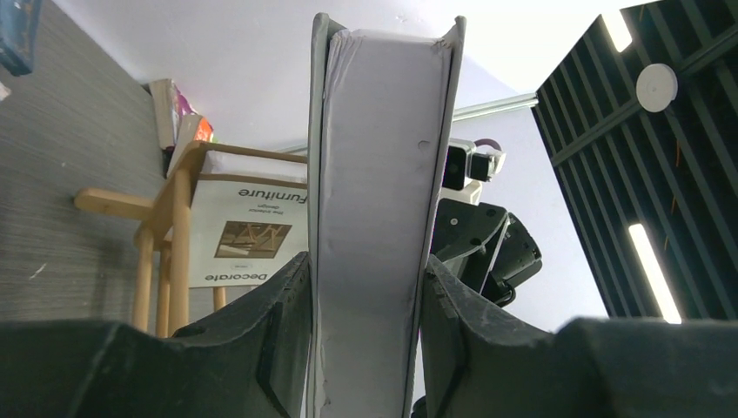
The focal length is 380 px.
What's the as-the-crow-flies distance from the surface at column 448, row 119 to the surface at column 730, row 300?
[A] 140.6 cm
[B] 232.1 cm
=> B
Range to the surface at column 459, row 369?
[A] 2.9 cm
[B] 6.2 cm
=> B
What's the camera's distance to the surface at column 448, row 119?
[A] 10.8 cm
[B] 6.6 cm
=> A
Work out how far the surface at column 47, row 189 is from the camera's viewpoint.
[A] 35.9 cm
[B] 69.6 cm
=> A
